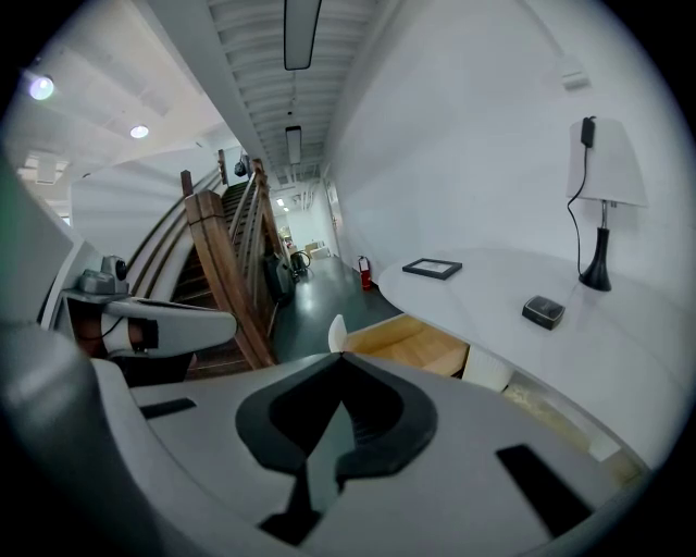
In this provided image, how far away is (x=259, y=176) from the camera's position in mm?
2413

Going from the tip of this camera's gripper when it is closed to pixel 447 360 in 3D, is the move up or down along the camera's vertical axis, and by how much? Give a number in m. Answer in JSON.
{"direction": "down", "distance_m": 0.151}

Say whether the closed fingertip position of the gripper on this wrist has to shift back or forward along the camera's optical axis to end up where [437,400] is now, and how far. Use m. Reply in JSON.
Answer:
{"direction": "back", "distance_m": 0.056}

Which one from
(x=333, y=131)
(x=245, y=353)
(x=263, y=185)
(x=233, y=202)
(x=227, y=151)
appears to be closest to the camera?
(x=245, y=353)

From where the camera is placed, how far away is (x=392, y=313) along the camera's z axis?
5.268 feet

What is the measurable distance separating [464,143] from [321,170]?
375.5 cm

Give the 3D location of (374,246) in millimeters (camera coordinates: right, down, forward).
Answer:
(341, -331, 1902)

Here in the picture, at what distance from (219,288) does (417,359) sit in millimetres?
1029

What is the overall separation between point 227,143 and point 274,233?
3.644 m

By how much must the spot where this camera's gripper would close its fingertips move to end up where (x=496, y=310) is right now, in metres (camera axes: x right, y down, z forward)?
(0.288, 0.014, 0.134)

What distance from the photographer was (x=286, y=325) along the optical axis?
1809mm

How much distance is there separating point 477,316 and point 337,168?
2.816m

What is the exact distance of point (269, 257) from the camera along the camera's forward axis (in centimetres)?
221.1

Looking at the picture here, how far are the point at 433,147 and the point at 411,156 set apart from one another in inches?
7.95

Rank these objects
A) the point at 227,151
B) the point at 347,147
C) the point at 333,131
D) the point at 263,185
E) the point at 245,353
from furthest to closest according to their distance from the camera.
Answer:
the point at 227,151
the point at 263,185
the point at 333,131
the point at 347,147
the point at 245,353

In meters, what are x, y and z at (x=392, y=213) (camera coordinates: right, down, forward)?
(0.400, -0.524, 1.344)

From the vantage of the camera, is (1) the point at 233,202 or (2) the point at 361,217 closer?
(2) the point at 361,217

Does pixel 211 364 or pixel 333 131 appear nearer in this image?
pixel 211 364

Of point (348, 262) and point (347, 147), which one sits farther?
point (348, 262)

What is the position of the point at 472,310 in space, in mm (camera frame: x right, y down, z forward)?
(240, 68, 263)

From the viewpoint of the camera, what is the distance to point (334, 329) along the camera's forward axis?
428 mm

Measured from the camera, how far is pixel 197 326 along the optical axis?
92 mm

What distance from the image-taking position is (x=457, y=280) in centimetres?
38.4

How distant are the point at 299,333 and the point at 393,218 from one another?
144.2cm

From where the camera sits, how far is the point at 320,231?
462.9cm

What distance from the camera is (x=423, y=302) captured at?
334 mm

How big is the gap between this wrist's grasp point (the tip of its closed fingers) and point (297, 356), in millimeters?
1420
